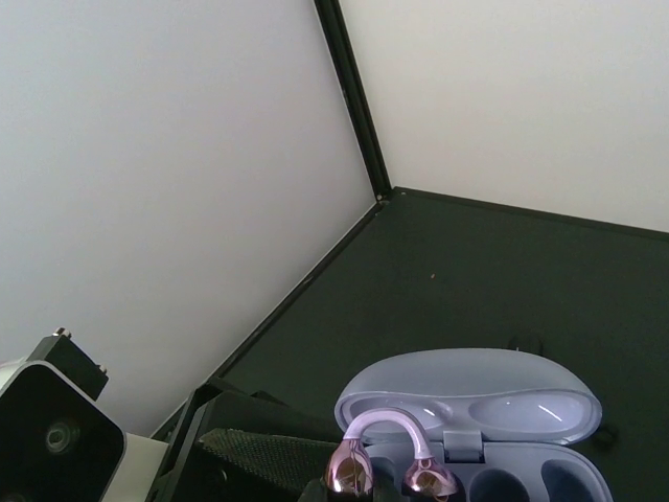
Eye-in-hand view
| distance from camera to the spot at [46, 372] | 4.6 inches |
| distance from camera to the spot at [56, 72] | 20.0 inches |
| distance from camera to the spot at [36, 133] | 20.0 inches |
